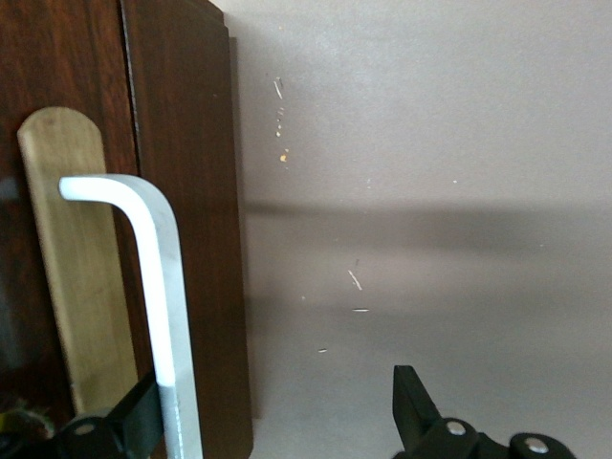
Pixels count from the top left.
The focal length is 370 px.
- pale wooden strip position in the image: (76,287)
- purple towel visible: No
